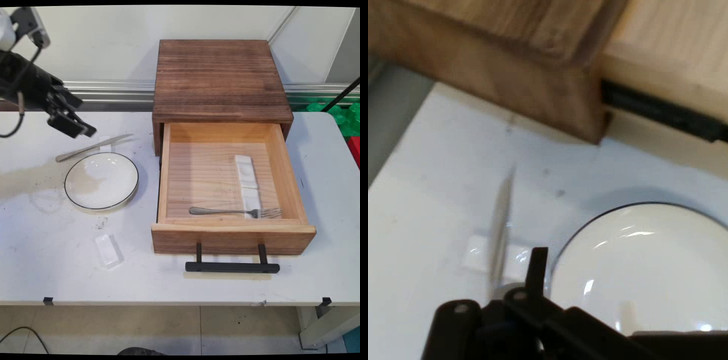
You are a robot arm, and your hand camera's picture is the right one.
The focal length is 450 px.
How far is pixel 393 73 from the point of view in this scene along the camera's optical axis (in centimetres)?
61.3

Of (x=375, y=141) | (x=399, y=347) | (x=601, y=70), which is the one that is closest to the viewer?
(x=601, y=70)

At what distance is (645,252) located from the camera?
1.282ft

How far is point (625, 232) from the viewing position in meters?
0.391

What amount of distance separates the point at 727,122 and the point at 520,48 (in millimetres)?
169

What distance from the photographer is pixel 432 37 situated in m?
0.400

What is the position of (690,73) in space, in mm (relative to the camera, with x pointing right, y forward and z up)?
(104, 330, 78)

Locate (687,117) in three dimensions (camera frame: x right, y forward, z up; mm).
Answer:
(112, 361, 50)

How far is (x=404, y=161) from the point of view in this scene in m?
0.480

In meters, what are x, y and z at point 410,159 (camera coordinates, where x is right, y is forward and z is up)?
(-0.142, 0.479, 0.021)

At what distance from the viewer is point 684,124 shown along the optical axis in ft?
1.209

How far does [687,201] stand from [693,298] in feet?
0.289

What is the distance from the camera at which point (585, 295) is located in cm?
38.4

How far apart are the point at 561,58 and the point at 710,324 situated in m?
0.243

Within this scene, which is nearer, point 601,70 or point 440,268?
point 601,70

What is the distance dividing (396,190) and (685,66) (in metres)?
0.303

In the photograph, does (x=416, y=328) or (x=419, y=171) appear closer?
(x=416, y=328)

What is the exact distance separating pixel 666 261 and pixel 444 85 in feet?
0.990

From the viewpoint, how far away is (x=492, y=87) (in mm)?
439

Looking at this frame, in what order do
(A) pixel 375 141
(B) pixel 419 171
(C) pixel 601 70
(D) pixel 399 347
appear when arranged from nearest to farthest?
(C) pixel 601 70 < (D) pixel 399 347 < (B) pixel 419 171 < (A) pixel 375 141

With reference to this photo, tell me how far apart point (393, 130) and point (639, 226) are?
0.362 m

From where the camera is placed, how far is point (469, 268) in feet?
1.361

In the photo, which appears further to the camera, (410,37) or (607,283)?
(410,37)
